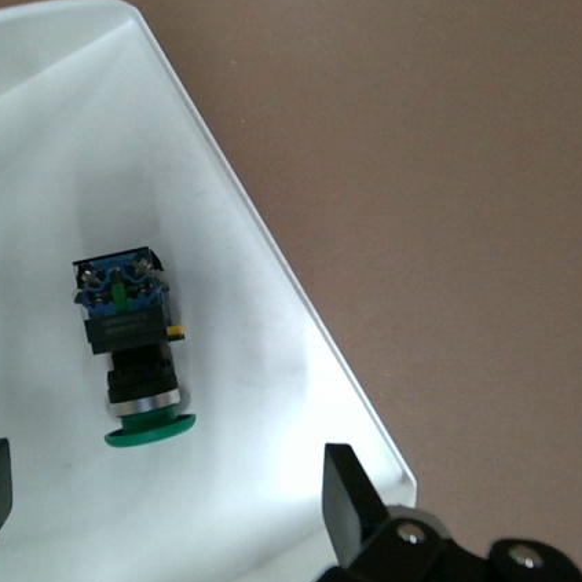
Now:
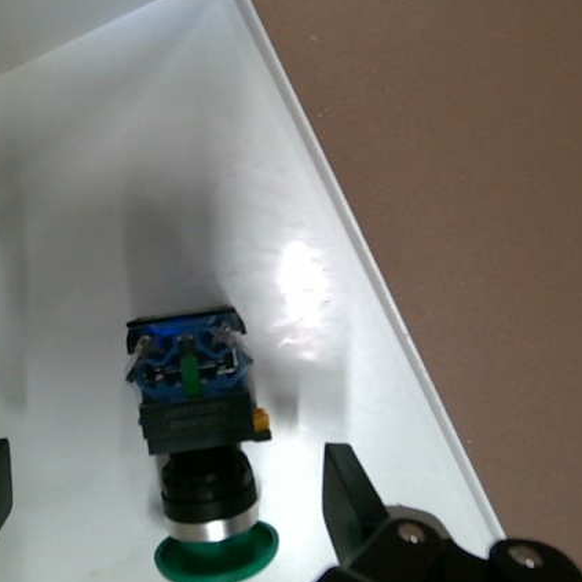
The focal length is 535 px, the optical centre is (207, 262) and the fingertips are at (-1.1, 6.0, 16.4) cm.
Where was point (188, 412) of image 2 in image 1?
[118, 321]
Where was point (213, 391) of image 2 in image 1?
[136, 306]
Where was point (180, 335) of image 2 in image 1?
[111, 268]
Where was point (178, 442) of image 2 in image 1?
[113, 343]
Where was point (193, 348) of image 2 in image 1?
[120, 277]
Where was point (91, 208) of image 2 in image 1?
[51, 192]
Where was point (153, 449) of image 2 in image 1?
[96, 349]
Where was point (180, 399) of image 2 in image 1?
[113, 313]
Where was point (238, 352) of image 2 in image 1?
[153, 278]
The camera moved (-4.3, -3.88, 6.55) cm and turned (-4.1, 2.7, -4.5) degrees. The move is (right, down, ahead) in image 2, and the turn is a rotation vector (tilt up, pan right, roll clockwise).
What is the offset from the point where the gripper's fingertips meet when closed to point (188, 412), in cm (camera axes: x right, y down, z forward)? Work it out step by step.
In image 1: (118, 321)
Lens distortion: small
With the camera's turn undone = (118, 321) rotated by (4.1, -2.7, 4.5) degrees = (89, 275)
Disparity in y = 275 - 412 = -137 px
Pixels from centre = 275 - 262 = 13 px
Depth = (focal length * move down - pixels from centre * move ahead) / disparity = (535 * (-3.88) - 13 * 6.55) / (-137) = (-2075.8 - 85.15) / (-137) = -2160.95 / (-137) = 15.8 cm
Right of the camera = (x - centre x) * depth / focal length = (188 - 207) * 15.8 / 535 = -0.6 cm
Down from the camera = (y - centre y) * depth / focal length = (412 - 262) * 15.8 / 535 = 4.4 cm
Offset = (right, down, depth) - fingertips = (-0.6, 4.4, 15.8) - (-1.1, 6.0, 16.4) = (0.5, -1.6, -0.6) cm
Between the fingers? maybe
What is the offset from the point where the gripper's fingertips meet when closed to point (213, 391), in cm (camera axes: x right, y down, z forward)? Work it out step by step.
In image 1: (136, 306)
Lens distortion: small
With the camera's turn undone = (136, 306) rotated by (4.1, -2.7, 4.5) degrees = (109, 261)
Disparity in y = 261 - 391 = -130 px
Pixels from centre = 261 - 262 = -1 px
Depth = (focal length * move down - pixels from centre * move ahead) / disparity = (535 * (-3.88) - (-1) * 6.55) / (-130) = (-2075.8 - (-6.55)) / (-130) = -2069.25 / (-130) = 15.9 cm
Right of the camera = (x - centre x) * depth / focal length = (213 - 207) * 15.9 / 535 = 0.2 cm
Down from the camera = (y - centre y) * depth / focal length = (391 - 262) * 15.9 / 535 = 3.8 cm
Offset = (right, down, depth) - fingertips = (0.2, 3.8, 15.9) - (-1.1, 6.0, 16.4) = (1.3, -2.2, -0.5) cm
Between the fingers? no
